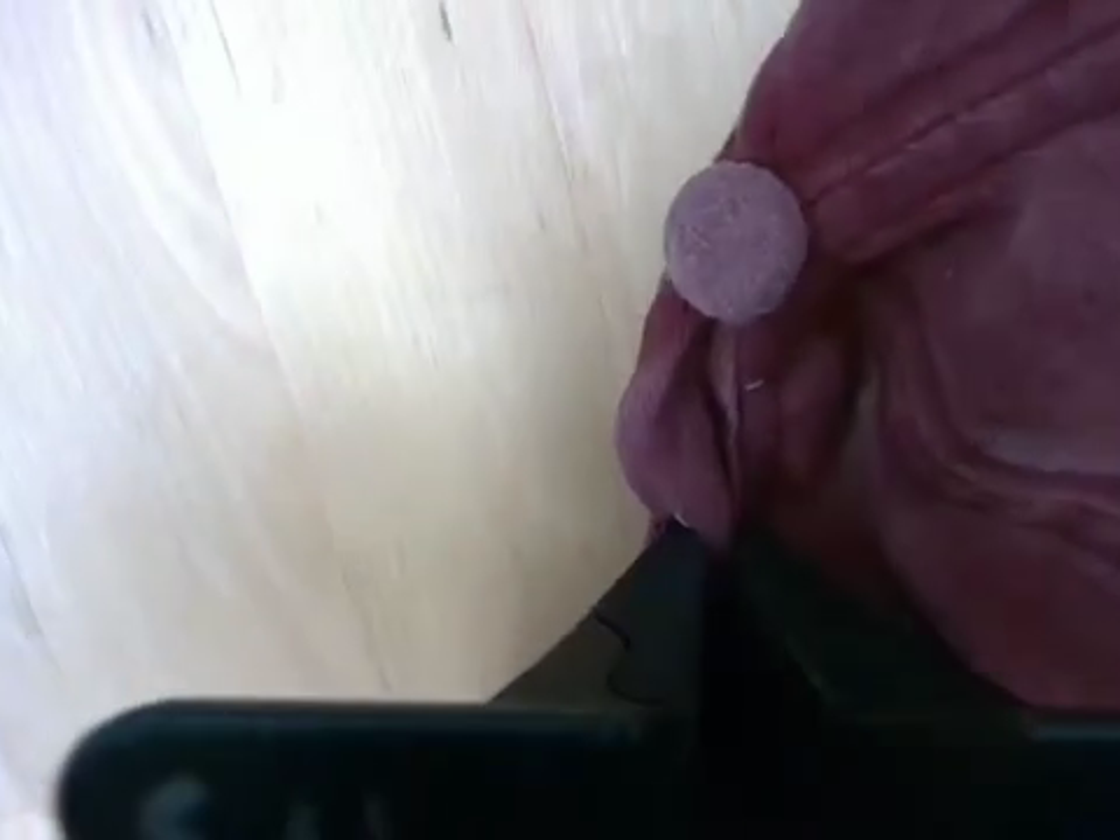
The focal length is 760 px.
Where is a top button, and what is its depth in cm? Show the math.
Pixel: (736, 222)
Edges: (694, 307), (773, 175)
Span in the image = sqrt((773 - 694)^2 + (307 - 175)^2) = 154 px
Physical span ≈ 1.8 cm
Distance = focal length * physical span / span in the image = 760 * 1.8 / 154 = 8.9 cm
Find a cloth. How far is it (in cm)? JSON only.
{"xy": [1037, 416], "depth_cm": 9.2}
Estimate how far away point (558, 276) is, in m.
0.09
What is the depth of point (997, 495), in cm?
9.5
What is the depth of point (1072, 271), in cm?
8.8
